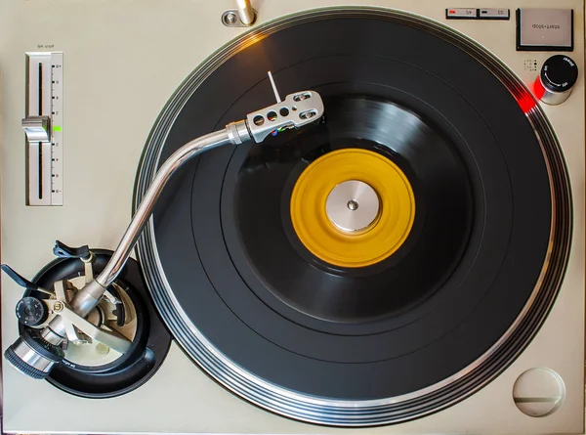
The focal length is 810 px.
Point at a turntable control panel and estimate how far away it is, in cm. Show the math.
Position in the image: (44, 128)
Opposite edges: (44, 52), (44, 204)
Size in the image = 204 - 52 = 152 px
True size ≈ 12.0 cm
Distance = focal length × true size / size in the image = 810 × 12.0 / 152 = 63.9 cm
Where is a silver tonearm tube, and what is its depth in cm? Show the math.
Position in the image: (97, 288)
Opposite edges: (12, 362), (313, 92)
Size in the image = √((313 - 12)² + (362 - 92)²) = 404 px
True size ≈ 28.7 cm
Distance = focal length × true size / size in the image = 810 × 28.7 / 404 = 57.5 cm
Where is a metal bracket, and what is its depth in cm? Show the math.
Position in the image: (89, 326)
Opposite edges: (43, 300), (127, 349)
Size in the image = √((127 - 43)² + (349 - 300)²) = 97 px
True size ≈ 6.8 cm
Distance = focal length × true size / size in the image = 810 × 6.8 / 97 = 56.8 cm
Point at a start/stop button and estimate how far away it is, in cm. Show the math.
Position in the image: (545, 29)
Opposite edges: (517, 29), (572, 30)
Size in the image = √((572 - 517)² + (30 - 29)²) = 55 px
True size ≈ 4.4 cm
Distance = focal length × true size / size in the image = 810 × 4.4 / 55 = 64.8 cm
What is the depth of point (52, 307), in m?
0.569
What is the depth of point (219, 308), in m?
0.593
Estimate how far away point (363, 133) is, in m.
0.621
